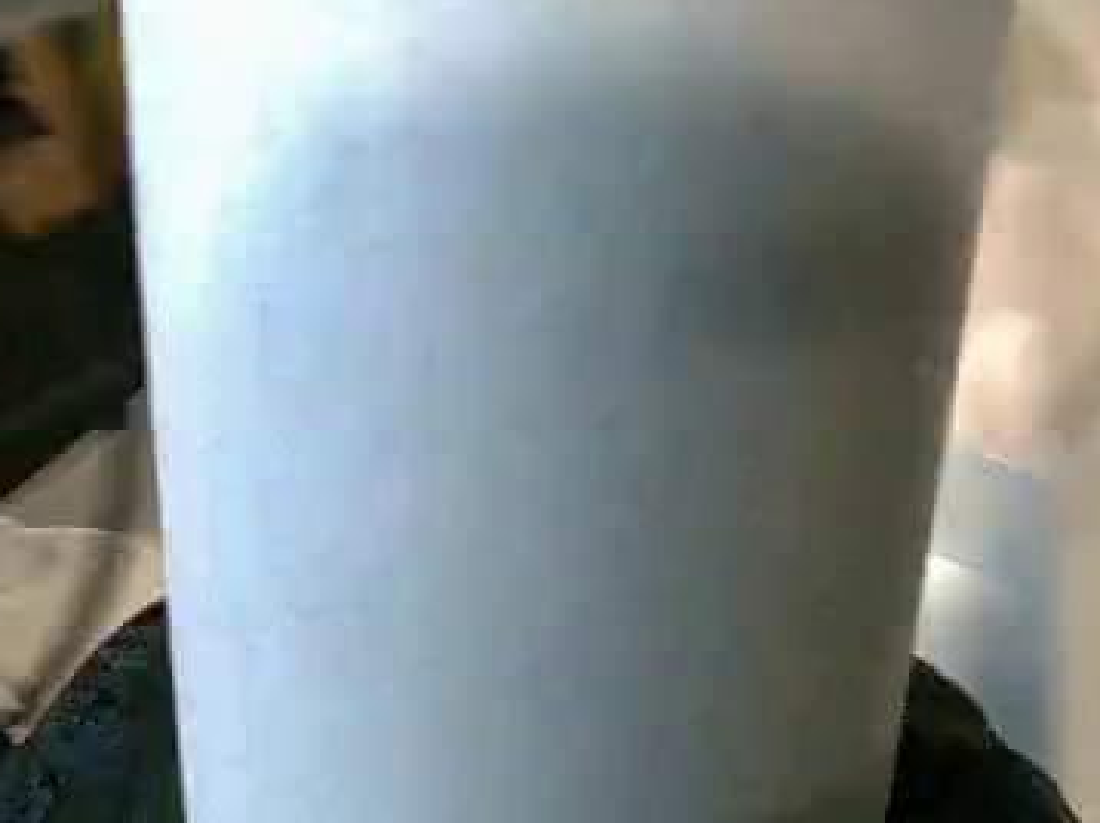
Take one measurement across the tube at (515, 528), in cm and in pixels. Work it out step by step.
Actual size ~ 4.0 cm
Opposite edges: (167, 528), (926, 528)
Apparent size = 926 - 167 = 759 px
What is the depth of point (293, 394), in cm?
5.6
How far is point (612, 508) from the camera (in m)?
0.06
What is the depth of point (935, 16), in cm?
4.9
